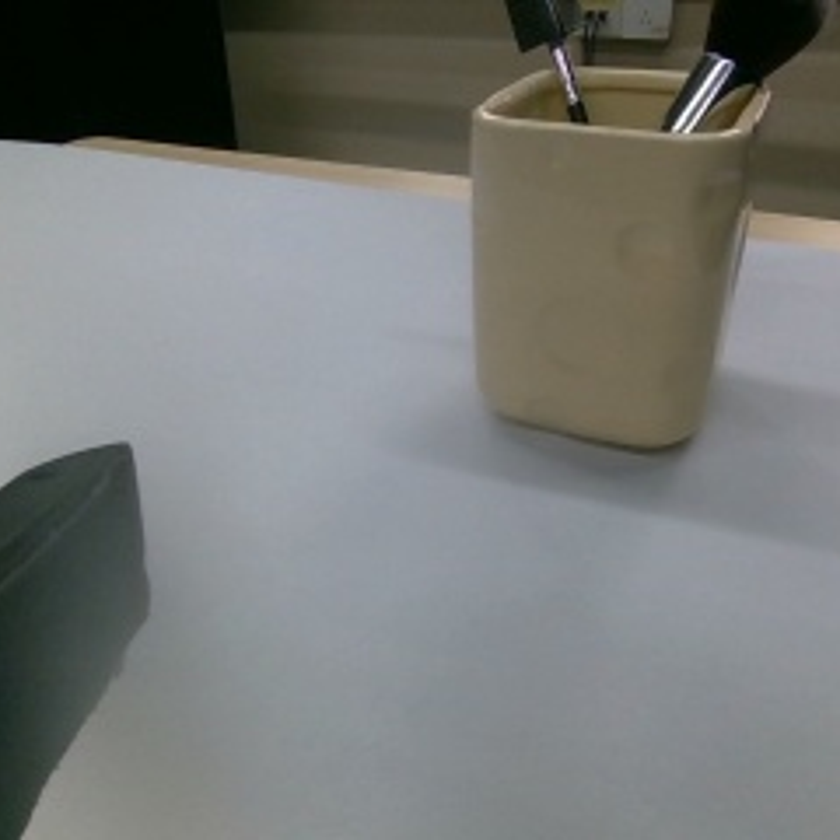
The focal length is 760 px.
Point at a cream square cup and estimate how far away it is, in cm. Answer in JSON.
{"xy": [607, 201], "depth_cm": 21.4}
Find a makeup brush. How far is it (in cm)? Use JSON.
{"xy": [754, 40], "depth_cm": 22.9}
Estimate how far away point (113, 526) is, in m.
0.082
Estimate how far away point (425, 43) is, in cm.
153.5
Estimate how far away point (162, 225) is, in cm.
46.8
